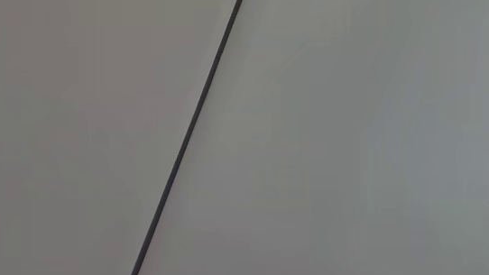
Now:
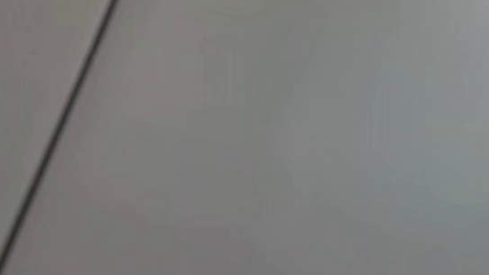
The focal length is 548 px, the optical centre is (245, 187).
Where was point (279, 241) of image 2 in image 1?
[351, 268]
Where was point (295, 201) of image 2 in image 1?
[365, 235]
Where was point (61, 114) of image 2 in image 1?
[174, 164]
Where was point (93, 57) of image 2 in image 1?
[198, 117]
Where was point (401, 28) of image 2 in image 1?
[461, 81]
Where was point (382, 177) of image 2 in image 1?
[443, 214]
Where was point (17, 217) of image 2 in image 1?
[142, 246]
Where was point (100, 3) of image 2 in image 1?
[203, 73]
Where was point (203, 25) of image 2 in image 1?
[286, 87]
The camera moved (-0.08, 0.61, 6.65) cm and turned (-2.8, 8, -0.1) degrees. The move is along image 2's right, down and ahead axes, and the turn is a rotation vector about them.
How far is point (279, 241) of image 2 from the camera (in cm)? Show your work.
In image 1: (351, 268)
Lens distortion: small
Corrected for the turn = (351, 268) rotated by (2.8, -8, 0.1) degrees = (273, 240)
Shift in x = 273 - 279 = -6 px, too small to triangulate
Depth ≈ 31.4 cm
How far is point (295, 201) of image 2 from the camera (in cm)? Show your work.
In image 1: (365, 235)
Lens distortion: small
Corrected for the turn = (365, 235) rotated by (2.8, -8, 0.1) degrees = (286, 208)
Shift in x = 286 - 295 = -9 px, too small to triangulate
Depth ≈ 32.5 cm
